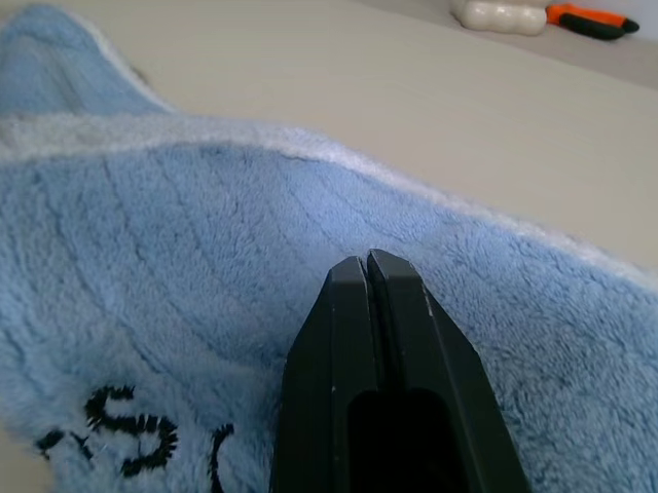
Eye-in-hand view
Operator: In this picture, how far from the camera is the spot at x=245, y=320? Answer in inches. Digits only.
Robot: 3.4
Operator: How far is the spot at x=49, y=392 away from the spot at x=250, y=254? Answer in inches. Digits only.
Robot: 1.9
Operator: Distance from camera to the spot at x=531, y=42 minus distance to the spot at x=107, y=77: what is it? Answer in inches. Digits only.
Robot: 7.5
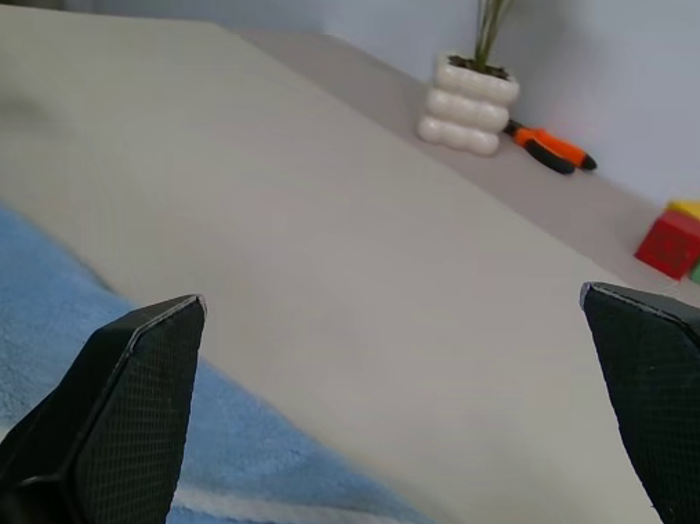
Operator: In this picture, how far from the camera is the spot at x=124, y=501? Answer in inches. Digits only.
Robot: 2.6
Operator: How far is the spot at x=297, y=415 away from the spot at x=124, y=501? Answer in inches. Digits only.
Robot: 6.8
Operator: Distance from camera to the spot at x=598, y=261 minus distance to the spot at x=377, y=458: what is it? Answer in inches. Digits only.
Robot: 7.8
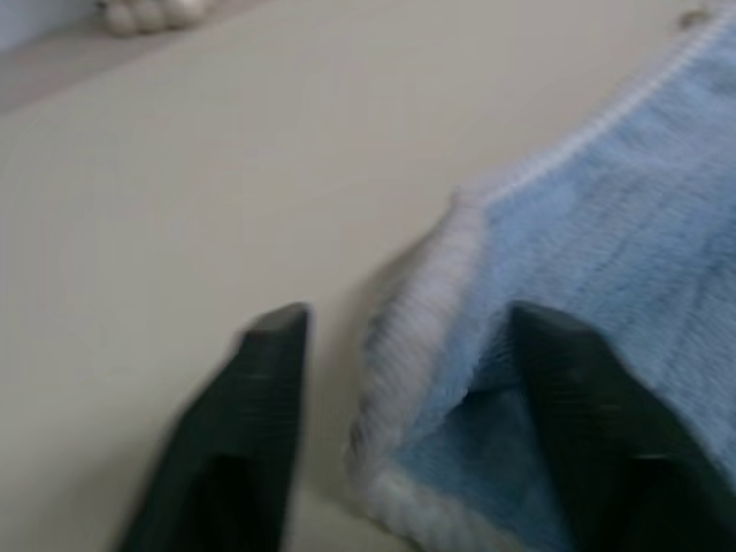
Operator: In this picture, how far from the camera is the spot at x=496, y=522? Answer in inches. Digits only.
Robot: 3.1
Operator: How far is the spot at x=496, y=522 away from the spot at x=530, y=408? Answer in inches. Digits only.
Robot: 0.8
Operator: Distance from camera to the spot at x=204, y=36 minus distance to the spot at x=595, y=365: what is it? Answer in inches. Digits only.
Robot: 10.6
